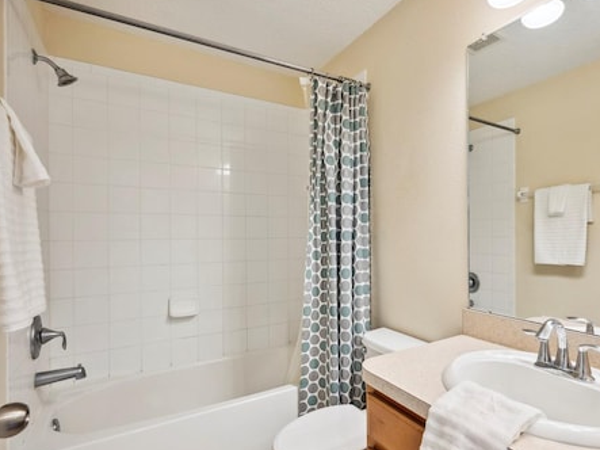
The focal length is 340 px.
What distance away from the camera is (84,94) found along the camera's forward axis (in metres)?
2.22

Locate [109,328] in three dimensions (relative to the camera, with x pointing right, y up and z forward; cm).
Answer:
(-110, -61, 223)

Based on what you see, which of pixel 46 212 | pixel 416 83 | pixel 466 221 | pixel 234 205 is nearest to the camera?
pixel 466 221

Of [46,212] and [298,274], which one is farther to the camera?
[298,274]

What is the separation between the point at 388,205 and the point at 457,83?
687 mm

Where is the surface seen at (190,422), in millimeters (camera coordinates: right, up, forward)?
(-479, -897, 1656)

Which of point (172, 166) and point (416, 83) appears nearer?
point (416, 83)

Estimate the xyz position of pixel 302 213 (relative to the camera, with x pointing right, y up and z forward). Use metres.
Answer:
(0.05, 0.09, 2.74)

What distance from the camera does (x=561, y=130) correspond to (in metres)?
1.05

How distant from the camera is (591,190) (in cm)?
96

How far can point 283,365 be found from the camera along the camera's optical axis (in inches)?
102

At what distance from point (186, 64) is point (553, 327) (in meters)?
2.57

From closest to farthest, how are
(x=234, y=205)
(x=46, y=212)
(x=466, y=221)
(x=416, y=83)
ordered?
1. (x=466, y=221)
2. (x=416, y=83)
3. (x=46, y=212)
4. (x=234, y=205)

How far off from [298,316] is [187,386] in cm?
86

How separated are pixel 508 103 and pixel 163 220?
206 cm

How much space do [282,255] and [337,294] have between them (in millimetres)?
901

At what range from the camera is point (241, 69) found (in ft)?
8.56

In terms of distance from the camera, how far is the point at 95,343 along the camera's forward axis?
220 centimetres

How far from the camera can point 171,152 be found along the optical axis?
238 centimetres

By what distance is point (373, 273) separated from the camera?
192cm

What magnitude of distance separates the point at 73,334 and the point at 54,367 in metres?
0.19

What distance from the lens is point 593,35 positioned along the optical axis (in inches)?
37.6

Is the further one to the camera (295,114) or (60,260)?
(295,114)
